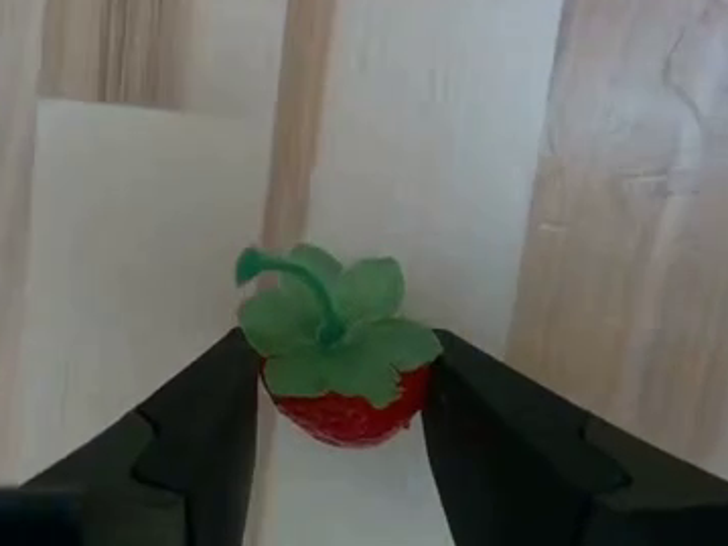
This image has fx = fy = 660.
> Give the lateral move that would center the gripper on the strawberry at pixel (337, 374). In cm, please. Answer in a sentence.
The off-center distance of the strawberry at pixel (337, 374) from the gripper centerline is 0.2 centimeters to the left.
